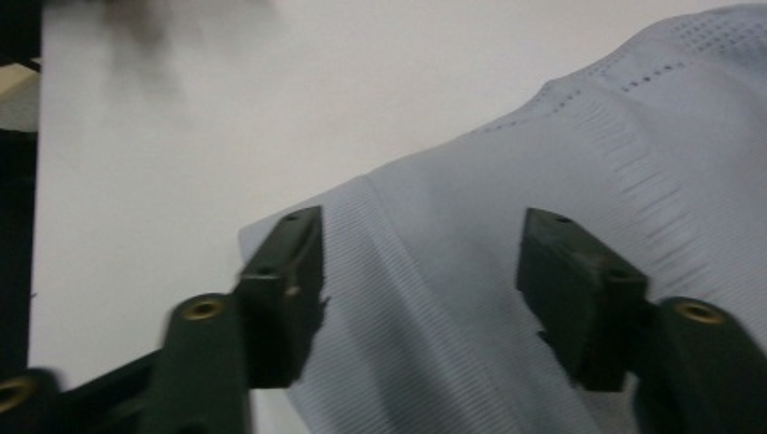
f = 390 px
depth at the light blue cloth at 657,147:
16 centimetres
